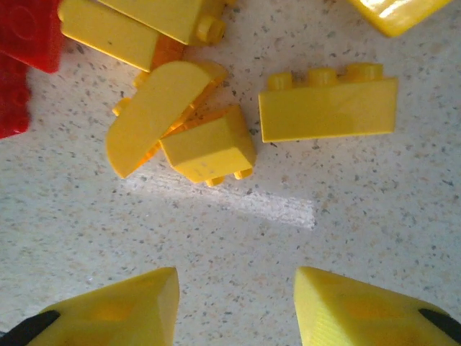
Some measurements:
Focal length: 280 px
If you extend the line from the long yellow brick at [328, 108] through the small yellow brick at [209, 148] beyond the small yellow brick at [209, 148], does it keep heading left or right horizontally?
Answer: Left
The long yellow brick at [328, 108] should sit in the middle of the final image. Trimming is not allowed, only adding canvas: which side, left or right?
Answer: Right
